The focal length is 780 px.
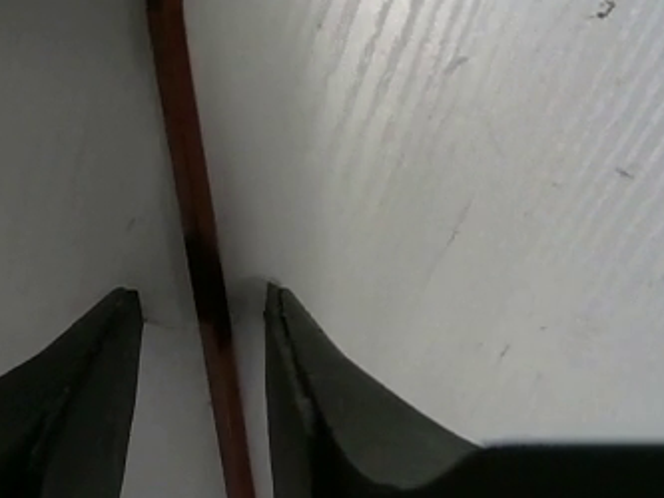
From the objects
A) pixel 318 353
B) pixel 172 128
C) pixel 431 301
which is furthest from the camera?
pixel 431 301

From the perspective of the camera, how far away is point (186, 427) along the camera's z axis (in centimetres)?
15.8

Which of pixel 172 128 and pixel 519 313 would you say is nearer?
pixel 172 128

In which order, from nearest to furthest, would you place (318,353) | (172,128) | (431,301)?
(318,353)
(172,128)
(431,301)

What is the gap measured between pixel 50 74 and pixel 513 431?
115mm

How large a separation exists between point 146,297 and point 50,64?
4.6 centimetres

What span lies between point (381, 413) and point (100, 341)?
44 millimetres

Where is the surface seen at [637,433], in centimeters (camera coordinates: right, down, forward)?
(6.3, 3.8, 17.2)

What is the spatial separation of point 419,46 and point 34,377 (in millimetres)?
80

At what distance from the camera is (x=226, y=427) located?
0.517ft

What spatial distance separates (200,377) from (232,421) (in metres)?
0.012

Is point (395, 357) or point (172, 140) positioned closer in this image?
point (172, 140)

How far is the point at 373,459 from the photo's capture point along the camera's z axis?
0.237ft

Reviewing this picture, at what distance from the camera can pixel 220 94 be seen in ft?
0.424

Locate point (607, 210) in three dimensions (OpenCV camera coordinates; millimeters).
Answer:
(49, -7, 148)

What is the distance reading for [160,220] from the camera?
0.137m

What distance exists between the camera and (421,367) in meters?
0.158

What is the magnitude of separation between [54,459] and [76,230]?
0.210ft

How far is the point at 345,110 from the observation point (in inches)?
5.25

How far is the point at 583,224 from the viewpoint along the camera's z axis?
14.9 centimetres

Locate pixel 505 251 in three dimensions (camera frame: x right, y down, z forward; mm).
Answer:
(32, 0, 149)

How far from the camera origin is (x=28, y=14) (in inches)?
4.69

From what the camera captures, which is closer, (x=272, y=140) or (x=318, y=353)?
(x=318, y=353)
